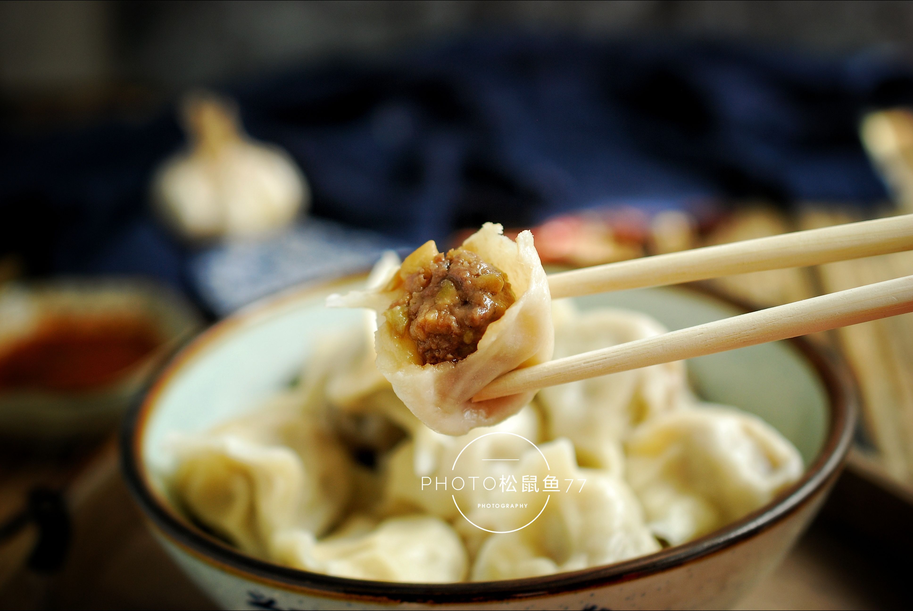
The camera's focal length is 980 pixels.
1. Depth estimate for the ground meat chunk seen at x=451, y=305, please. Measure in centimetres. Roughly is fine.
Looks like 17 centimetres.
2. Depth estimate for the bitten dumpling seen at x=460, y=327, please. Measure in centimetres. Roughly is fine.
Looks like 17 centimetres.
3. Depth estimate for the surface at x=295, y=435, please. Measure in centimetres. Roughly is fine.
Looks like 25 centimetres.
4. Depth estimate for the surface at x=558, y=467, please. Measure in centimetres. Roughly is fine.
Looks like 22 centimetres.
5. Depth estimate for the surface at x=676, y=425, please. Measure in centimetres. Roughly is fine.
Looks like 24 centimetres.
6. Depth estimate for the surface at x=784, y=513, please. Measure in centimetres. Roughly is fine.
Looks like 18 centimetres.
